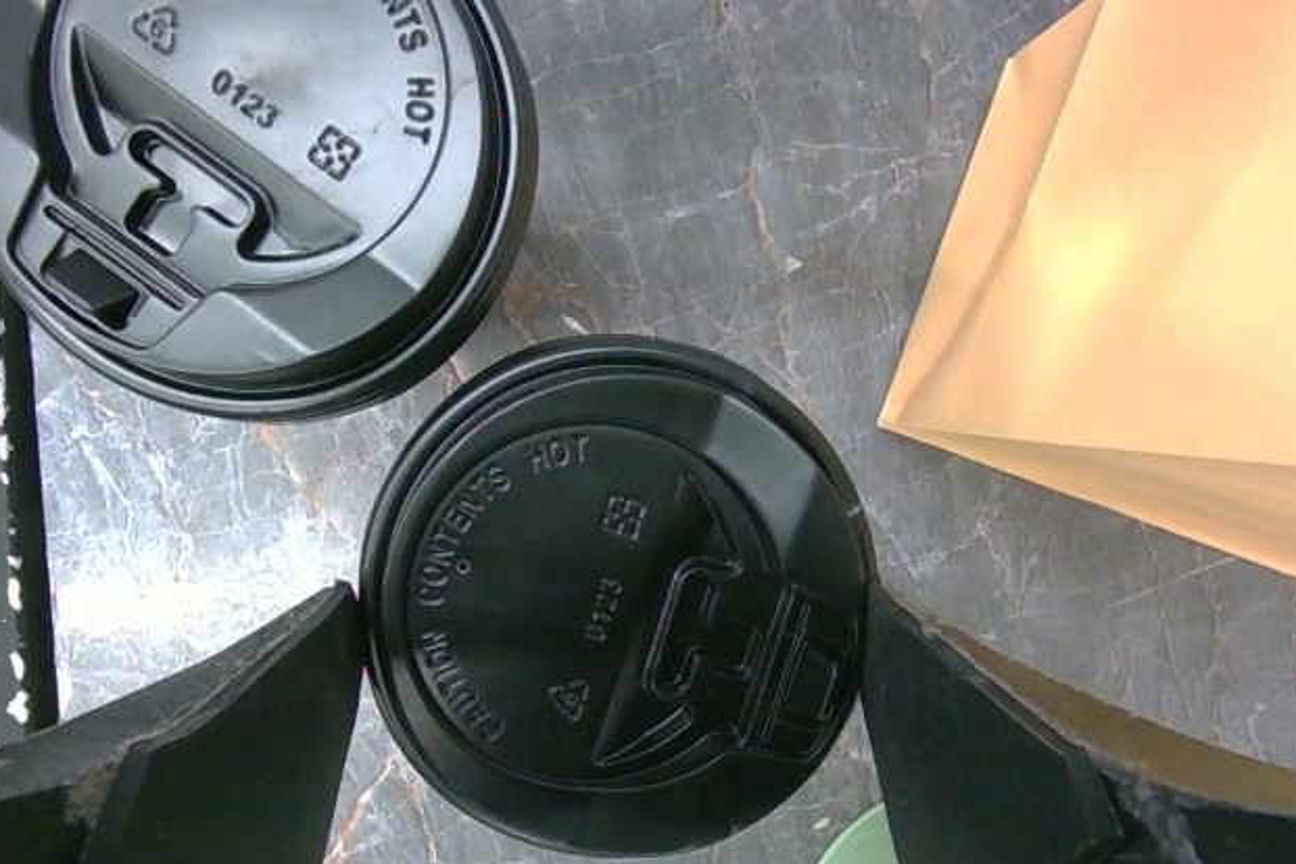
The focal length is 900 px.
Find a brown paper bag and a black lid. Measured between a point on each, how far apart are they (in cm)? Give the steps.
Brown paper bag: at (1211, 339), depth: about 13.5 cm
Black lid: at (614, 574), depth: about 14.3 cm
Gap across the image: about 9.7 cm
Depth gap = 14.3 - 13.5 = 0.8 cm
Straight-line distance = sqrt(gap across the image^2 + depth gap^2) = sqrt(9.7^2 + 0.8^2) = 9.7 cm
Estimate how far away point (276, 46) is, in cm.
13.4
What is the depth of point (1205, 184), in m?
0.15
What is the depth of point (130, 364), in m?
0.14
